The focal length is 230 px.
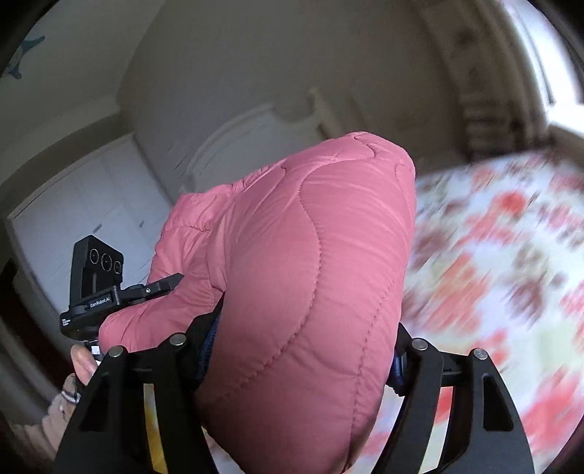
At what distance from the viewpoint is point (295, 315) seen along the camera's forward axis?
7.2 centimetres

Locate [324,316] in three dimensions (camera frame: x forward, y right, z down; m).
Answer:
(0.071, 0.011, 0.025)

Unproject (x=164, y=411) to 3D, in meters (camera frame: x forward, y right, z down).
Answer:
(0.043, -0.036, 0.049)

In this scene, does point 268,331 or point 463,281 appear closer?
point 268,331

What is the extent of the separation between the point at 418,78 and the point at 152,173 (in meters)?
2.45

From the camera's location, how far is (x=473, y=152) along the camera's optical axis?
1.883ft

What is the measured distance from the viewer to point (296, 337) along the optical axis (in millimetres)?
69

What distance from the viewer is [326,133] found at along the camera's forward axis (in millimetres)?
1096

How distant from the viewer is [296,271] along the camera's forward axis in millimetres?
79

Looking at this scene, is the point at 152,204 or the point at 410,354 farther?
the point at 152,204

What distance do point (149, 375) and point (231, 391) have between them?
0.03m

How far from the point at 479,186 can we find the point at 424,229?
159 mm

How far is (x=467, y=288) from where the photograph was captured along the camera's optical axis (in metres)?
0.18

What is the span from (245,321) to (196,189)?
1992 millimetres

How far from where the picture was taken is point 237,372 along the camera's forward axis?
67 millimetres

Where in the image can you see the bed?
(511, 255)

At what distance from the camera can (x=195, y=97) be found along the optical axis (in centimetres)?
130.9
